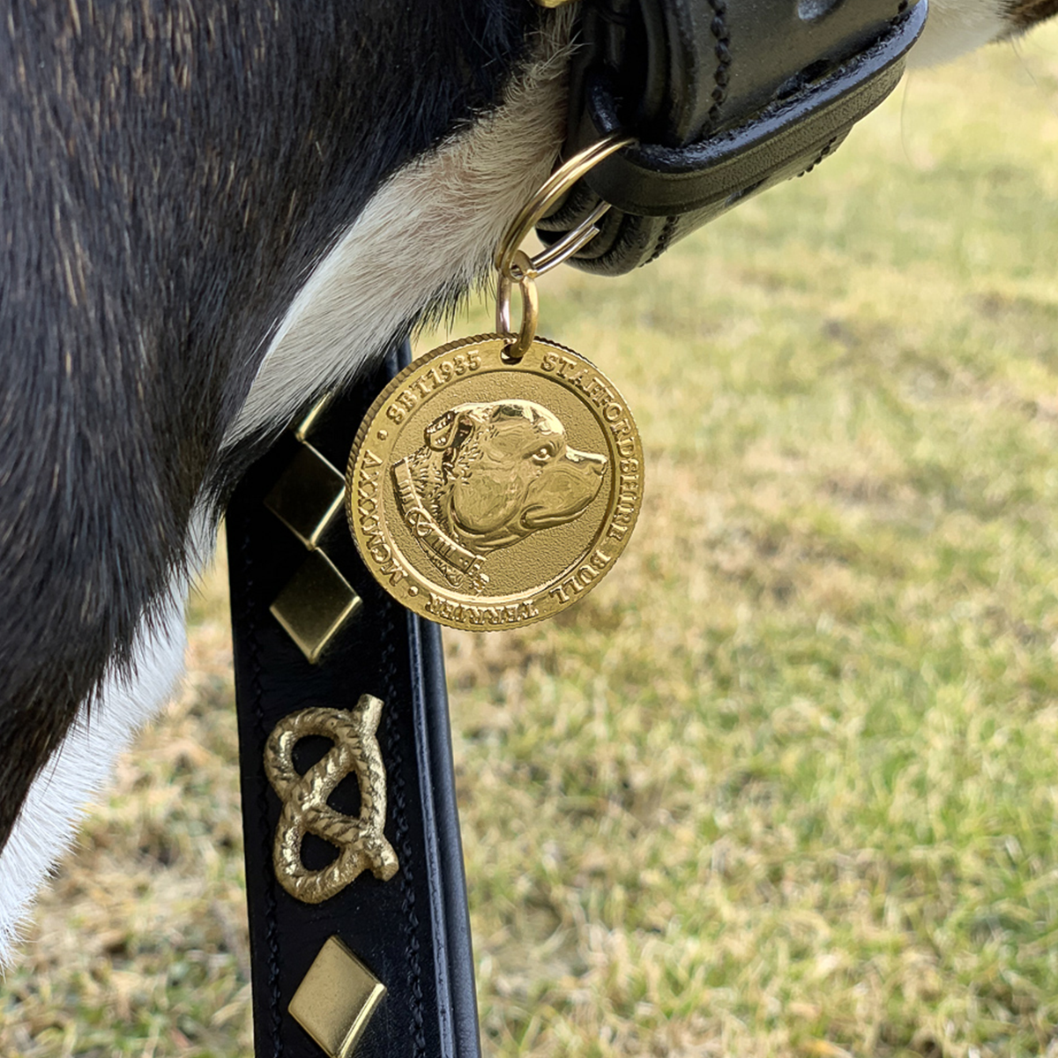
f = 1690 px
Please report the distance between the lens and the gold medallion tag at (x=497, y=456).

About 21.5 cm

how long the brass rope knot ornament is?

About 2.5 cm

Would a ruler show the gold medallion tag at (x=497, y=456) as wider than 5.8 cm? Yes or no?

No

